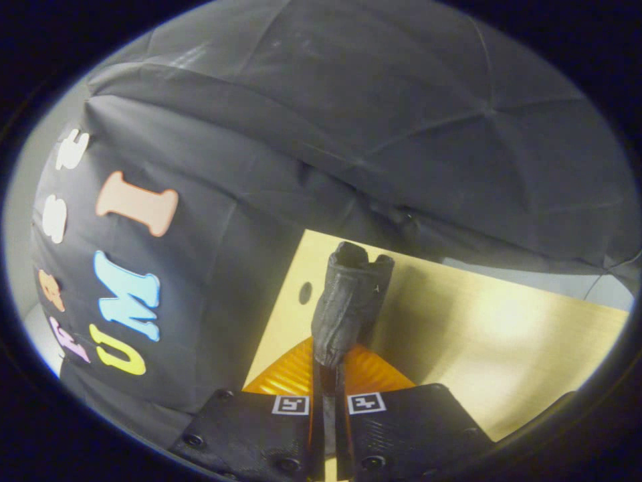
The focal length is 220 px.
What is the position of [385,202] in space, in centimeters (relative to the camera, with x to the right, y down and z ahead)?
(23.1, -15.7, 73.2)

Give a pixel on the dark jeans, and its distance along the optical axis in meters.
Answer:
[348, 301], 0.114 meters

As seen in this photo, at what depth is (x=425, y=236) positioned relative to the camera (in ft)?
2.465

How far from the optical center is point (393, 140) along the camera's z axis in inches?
15.52

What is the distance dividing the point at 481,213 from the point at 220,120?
2.752 feet

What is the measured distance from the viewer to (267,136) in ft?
1.876

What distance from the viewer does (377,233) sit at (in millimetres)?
842

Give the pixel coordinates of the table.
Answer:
[498, 335]

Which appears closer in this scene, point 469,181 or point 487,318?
point 487,318

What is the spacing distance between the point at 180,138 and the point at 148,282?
22.10 inches

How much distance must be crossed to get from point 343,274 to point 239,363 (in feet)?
2.756

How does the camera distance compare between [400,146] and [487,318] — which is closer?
[487,318]

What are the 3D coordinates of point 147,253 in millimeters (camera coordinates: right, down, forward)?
(-578, 41, 539)

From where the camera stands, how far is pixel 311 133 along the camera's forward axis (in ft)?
1.604

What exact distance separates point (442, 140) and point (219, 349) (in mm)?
972

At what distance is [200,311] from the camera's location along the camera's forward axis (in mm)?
617

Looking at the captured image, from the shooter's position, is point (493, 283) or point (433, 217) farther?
point (433, 217)

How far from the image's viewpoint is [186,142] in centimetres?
54.5

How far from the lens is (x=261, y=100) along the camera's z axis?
1.322 feet
